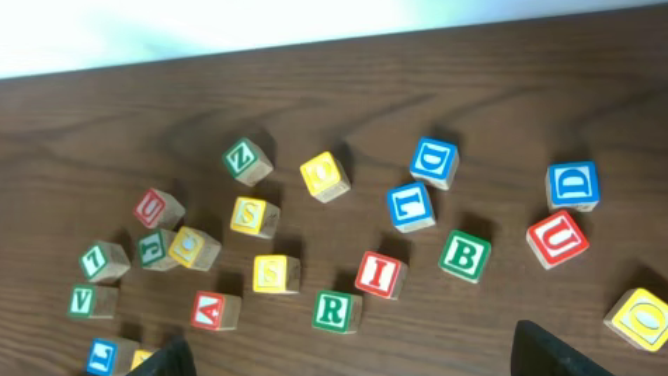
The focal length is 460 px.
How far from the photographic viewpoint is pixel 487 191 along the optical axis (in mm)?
367

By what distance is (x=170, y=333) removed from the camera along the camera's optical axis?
0.433m

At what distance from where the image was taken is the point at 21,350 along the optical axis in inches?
19.33

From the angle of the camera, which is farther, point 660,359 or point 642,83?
point 642,83

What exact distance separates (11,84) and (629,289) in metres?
0.741

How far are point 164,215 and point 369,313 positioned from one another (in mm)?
218

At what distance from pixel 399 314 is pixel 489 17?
26.7 centimetres

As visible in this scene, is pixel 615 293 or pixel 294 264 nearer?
pixel 615 293

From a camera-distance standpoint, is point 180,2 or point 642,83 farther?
point 180,2

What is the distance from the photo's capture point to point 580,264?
329mm

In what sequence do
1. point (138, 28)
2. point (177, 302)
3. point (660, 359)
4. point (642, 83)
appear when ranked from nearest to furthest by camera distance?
point (660, 359) < point (642, 83) < point (177, 302) < point (138, 28)

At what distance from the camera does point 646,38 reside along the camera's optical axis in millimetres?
357

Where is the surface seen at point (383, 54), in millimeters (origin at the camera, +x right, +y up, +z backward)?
(47, 126, -434)

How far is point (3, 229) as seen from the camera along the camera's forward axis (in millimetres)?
551

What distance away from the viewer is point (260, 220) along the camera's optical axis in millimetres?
397

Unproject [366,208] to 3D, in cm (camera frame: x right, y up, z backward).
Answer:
(2.9, -1.8, -39.8)

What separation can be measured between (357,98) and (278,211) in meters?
0.128

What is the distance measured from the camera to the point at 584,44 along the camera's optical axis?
1.220 feet

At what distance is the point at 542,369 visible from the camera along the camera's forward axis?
0.079 m

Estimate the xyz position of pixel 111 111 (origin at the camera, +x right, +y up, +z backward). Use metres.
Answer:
(-0.261, 0.089, -0.540)

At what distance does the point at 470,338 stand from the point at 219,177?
0.280 meters

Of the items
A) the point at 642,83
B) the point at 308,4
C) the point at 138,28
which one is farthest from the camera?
the point at 138,28

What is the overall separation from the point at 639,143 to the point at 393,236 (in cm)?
19.9
